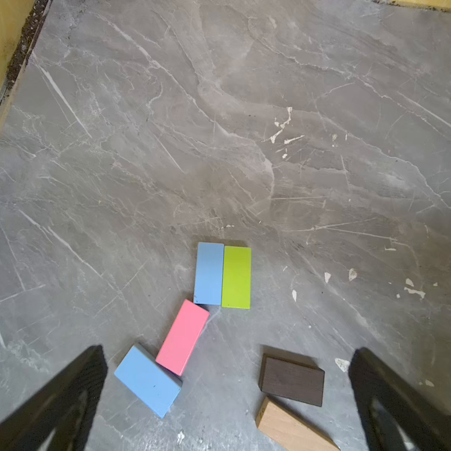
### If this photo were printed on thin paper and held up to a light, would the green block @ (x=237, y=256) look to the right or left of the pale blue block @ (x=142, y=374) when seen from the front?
Right

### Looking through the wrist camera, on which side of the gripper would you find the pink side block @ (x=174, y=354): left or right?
Left

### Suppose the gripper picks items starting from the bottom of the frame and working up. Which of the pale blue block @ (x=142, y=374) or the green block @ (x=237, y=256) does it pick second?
The green block

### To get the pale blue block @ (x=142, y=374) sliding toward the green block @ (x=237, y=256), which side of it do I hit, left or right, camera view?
Left

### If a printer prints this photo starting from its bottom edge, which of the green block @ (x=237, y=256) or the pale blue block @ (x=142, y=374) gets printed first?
The pale blue block

